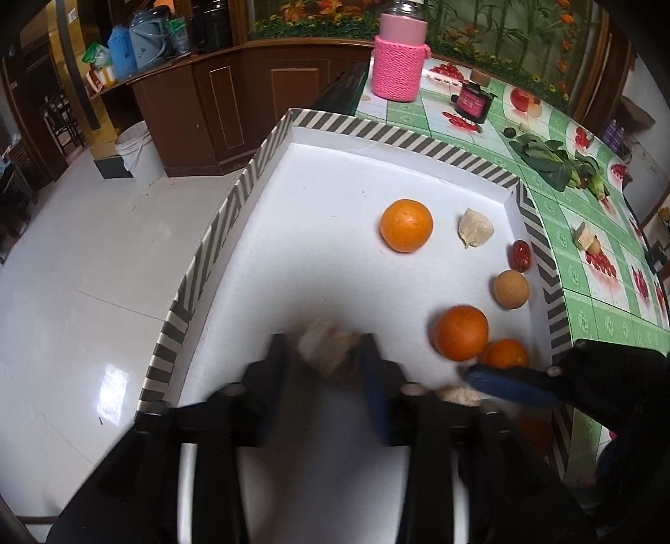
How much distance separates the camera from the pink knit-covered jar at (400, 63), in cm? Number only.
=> 26.1
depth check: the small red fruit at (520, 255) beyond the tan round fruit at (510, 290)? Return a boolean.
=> true
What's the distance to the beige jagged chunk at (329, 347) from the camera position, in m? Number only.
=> 0.106
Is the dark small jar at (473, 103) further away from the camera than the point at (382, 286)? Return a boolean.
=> true
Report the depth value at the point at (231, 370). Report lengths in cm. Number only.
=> 11.8
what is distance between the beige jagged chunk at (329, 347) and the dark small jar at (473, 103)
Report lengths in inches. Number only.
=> 16.6
